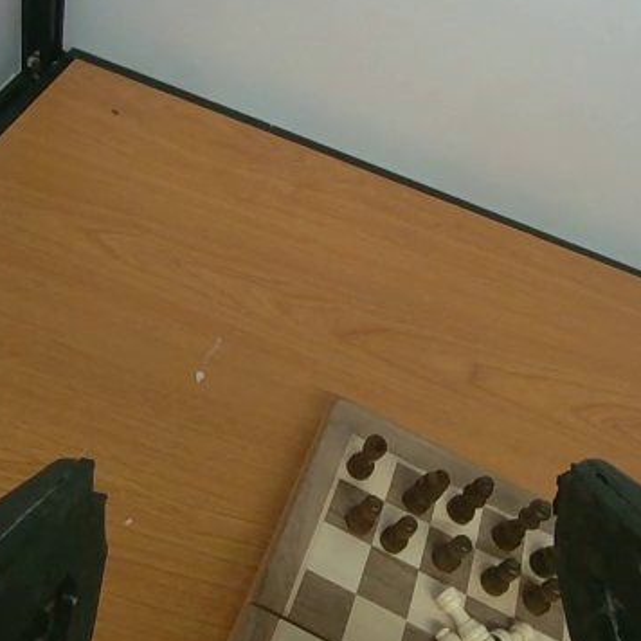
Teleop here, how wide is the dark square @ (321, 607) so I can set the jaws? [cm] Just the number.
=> 2.9
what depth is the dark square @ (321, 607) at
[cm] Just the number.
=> 37.2
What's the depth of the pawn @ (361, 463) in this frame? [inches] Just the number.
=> 16.7
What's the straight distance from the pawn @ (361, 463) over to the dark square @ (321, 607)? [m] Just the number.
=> 0.084
